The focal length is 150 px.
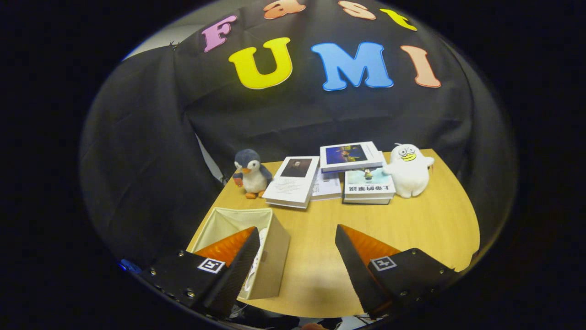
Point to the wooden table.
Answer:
(425, 224)

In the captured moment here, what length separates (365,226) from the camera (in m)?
0.40

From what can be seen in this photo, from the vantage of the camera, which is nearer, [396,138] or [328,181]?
[328,181]

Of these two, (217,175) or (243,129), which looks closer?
(243,129)

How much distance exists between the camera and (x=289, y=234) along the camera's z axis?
16.72 inches

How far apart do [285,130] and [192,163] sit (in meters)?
0.71

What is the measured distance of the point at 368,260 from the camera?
7.6cm

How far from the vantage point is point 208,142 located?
93.0 centimetres

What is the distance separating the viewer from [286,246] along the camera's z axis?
38.5 centimetres

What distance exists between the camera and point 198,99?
0.70 meters

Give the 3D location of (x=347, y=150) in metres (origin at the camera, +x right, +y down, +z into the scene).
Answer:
(0.209, -0.100, 0.602)

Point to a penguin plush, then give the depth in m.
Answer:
(249, 173), 0.564 m

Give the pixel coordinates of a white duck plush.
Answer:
(408,170)

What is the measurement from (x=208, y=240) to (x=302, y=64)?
0.86 metres

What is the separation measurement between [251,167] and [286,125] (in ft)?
1.24

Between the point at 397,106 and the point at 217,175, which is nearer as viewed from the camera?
the point at 397,106

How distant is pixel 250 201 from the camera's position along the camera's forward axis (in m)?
0.61

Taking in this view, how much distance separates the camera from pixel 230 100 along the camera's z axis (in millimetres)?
706

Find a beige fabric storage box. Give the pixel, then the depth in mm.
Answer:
(273, 257), 287 mm

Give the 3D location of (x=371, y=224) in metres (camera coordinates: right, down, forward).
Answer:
(0.229, 0.190, 0.395)

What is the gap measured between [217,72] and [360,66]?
75.5cm
